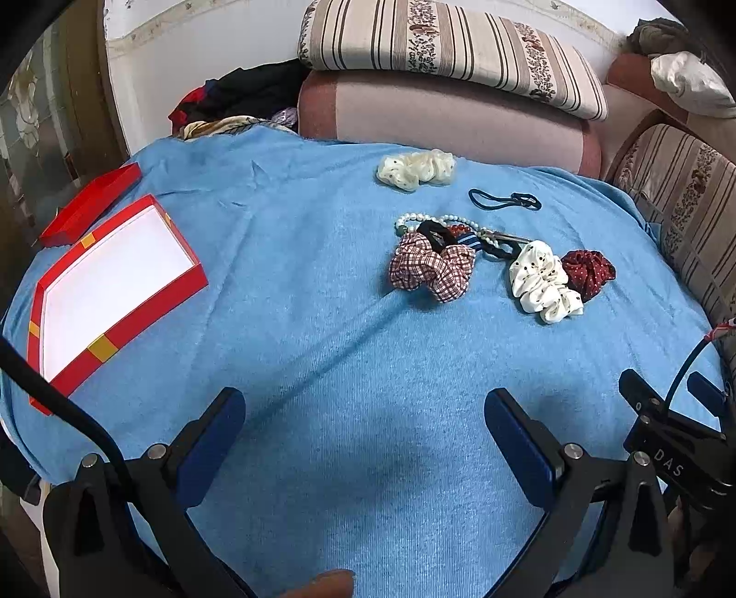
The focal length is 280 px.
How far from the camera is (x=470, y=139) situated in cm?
48.7

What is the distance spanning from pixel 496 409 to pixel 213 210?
1.299 feet

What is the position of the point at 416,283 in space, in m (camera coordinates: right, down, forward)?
(0.040, -0.020, 0.225)

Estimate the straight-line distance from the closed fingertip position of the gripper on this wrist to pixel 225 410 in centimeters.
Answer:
6.7

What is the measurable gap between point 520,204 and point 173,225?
485 millimetres

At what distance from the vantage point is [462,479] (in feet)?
0.49

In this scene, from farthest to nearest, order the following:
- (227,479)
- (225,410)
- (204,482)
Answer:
(227,479)
(225,410)
(204,482)

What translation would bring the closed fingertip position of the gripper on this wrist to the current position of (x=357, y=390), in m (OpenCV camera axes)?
(-0.006, 0.022, 0.060)

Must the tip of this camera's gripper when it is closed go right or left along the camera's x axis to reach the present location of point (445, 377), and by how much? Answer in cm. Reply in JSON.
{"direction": "right", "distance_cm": 5.9}

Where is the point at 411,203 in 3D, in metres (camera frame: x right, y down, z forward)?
(0.060, -0.138, 0.352)

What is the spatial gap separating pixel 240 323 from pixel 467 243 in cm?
22.7

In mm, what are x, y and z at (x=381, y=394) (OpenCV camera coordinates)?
(10, 59, 188)

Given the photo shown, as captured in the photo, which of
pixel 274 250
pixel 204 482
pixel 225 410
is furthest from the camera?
pixel 274 250

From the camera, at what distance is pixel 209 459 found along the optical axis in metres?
0.07

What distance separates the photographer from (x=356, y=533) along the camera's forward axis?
0.13 m

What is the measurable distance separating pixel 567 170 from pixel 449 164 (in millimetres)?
394

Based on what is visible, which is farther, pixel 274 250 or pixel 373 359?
pixel 274 250

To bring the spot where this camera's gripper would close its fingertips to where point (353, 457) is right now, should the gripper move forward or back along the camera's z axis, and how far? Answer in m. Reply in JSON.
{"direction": "forward", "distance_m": 0.029}

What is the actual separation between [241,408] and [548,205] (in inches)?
19.82

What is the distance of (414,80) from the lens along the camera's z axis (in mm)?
438

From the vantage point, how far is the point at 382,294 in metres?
0.25

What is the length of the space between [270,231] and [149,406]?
225 millimetres

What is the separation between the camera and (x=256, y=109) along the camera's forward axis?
529 mm

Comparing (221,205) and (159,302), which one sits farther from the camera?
(221,205)

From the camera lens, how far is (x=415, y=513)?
0.14 meters

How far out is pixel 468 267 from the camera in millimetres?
223

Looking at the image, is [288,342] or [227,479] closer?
[227,479]
